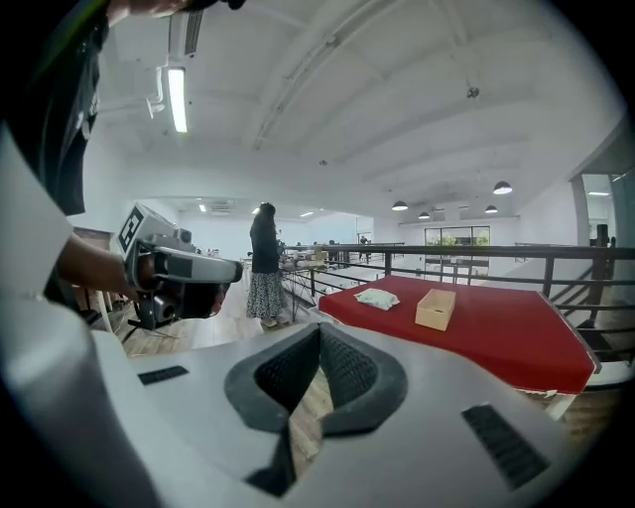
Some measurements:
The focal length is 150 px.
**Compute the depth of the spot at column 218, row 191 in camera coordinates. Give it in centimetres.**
The spot at column 218, row 191 sits about 301.7 centimetres away.

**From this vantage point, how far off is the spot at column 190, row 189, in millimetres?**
That's 2633 millimetres.

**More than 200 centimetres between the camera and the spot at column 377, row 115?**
yes

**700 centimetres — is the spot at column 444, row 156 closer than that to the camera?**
yes

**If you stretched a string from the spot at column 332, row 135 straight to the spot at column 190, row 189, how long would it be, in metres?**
Best guess: 3.672 metres.

